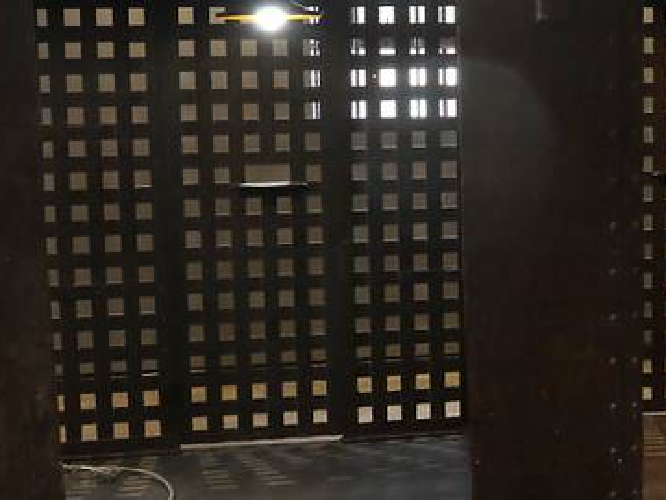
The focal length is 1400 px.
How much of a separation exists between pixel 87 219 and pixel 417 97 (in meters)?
1.36

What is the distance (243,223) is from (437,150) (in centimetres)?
82

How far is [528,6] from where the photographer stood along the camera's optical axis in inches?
141

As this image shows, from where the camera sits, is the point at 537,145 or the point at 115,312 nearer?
the point at 537,145

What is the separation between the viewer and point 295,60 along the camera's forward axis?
5.48 m

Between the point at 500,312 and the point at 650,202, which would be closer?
the point at 500,312

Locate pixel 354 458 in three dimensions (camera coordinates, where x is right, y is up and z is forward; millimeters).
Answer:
(84, -813, 5465)

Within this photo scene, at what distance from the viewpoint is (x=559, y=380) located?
3669mm

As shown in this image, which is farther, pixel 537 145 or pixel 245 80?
pixel 245 80

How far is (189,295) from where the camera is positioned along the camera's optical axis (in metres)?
5.58

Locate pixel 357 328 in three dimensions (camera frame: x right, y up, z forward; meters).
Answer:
(0.10, -0.32, 5.67)

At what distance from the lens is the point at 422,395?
5.78m

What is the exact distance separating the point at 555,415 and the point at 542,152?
70 centimetres

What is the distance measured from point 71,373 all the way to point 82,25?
1334 mm

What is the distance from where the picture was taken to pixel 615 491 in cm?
372

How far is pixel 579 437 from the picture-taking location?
146 inches

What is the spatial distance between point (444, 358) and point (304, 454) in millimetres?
701

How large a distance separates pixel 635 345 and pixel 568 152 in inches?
21.4

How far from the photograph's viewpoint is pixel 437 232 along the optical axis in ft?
18.5

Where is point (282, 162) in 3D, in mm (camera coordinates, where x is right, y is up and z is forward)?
(-196, 344, 5530)

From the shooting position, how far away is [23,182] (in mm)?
3491
